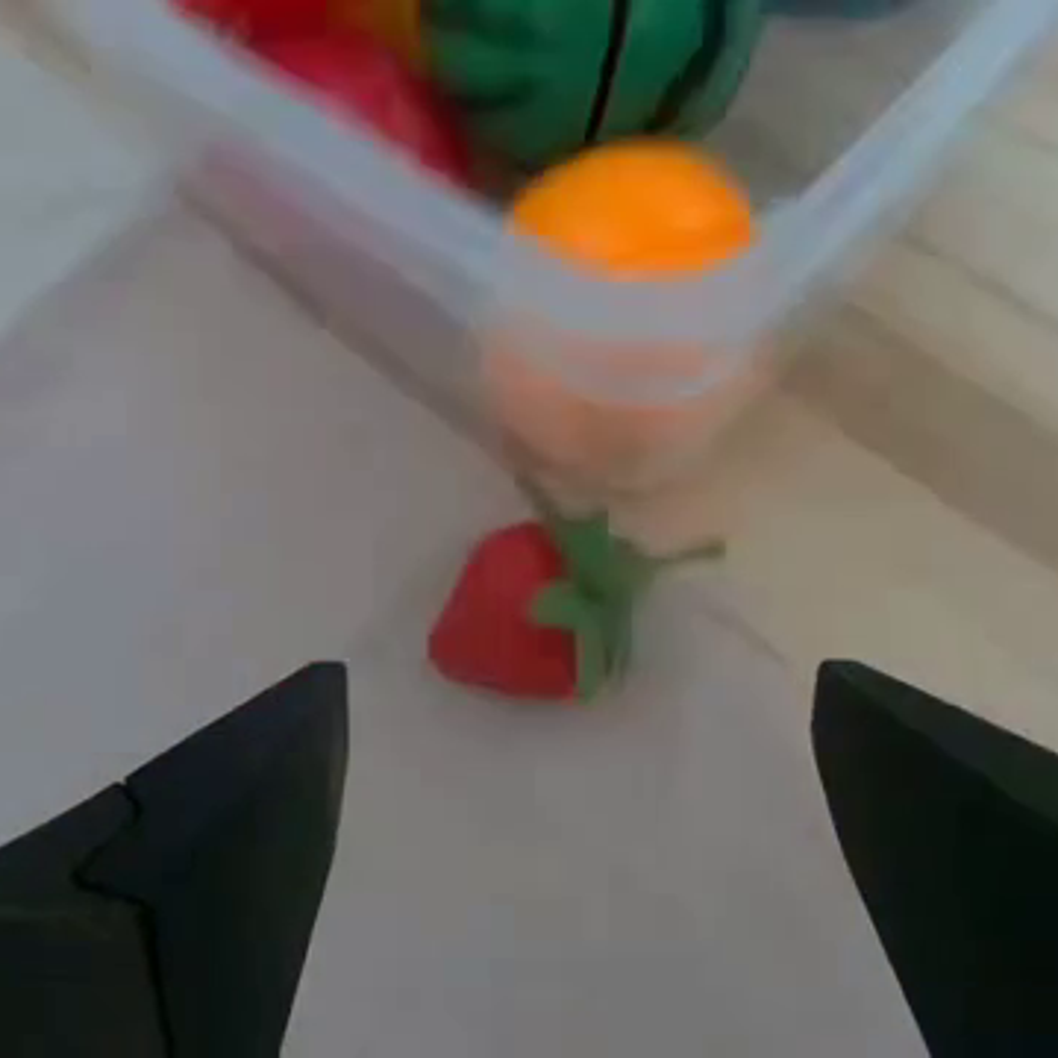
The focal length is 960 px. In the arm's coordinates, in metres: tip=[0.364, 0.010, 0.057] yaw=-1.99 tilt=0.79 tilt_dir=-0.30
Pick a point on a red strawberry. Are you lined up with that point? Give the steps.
Red strawberry: pixel (530, 624)
Spot straight below the gripper: (611, 795)
Error right in the picture ≈ -0.012 m
Error up in the picture ≈ 0.026 m
Picture right, in the arm's axes = (cos(yaw), sin(yaw)) = (cos(-1.99), sin(-1.99)) = (-0.407, -0.913)
Picture up, in the arm's axes = (-sin(yaw), cos(yaw)) = (0.913, -0.407)
Move = error right × picture right + error up × picture up = -0.012 × (-0.407, -0.913) + 0.026 × (0.913, -0.407) = (0.029, 0.000) m
Goal = tip + move = (0.364, 0.010) + (0.029, 0.000) = (0.393, 0.010) m
Length of the move = √(0.029² + 0.000²) = 0.029 m
Lined up (within 0.02 m)? 0.029 ≥ 0.02, so no
